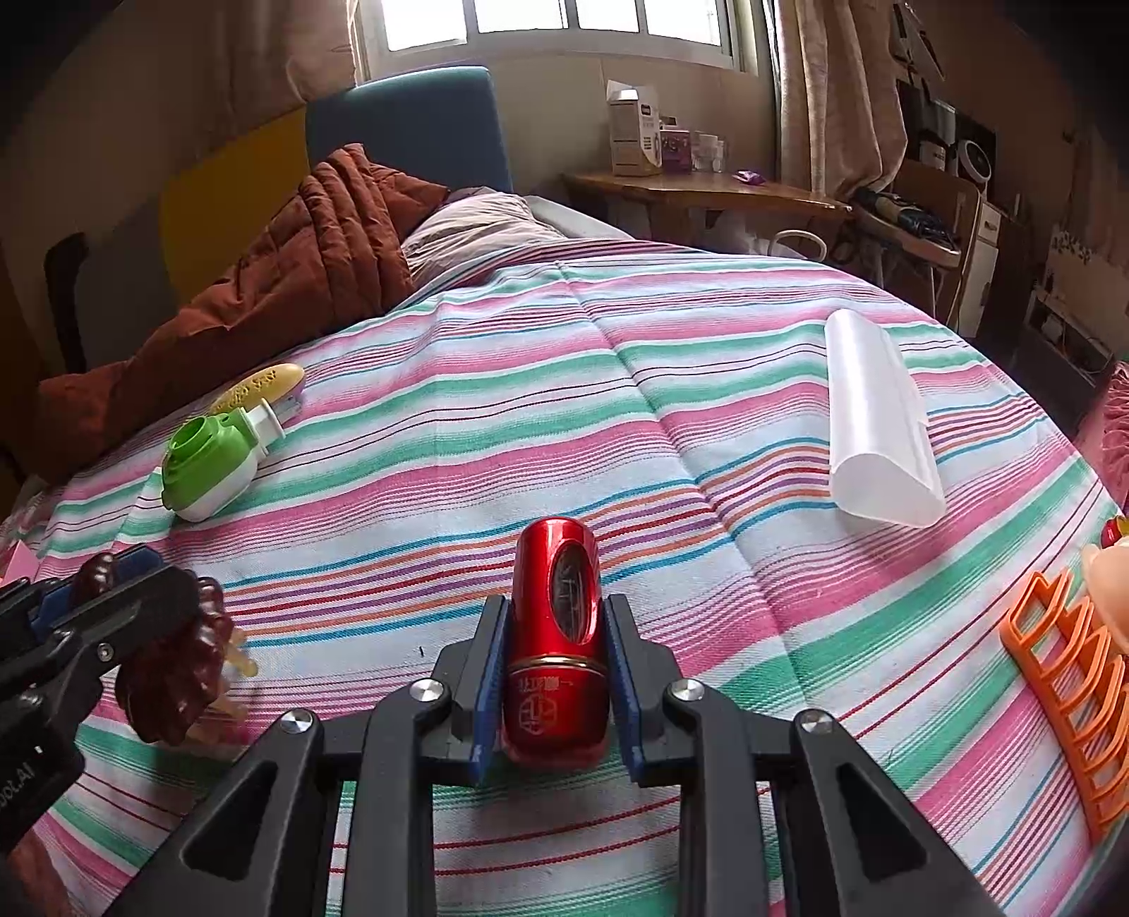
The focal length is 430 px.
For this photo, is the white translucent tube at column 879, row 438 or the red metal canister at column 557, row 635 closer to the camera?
The red metal canister.

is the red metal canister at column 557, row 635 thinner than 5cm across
Yes.

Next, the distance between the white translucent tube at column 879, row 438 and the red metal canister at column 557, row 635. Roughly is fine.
13cm.

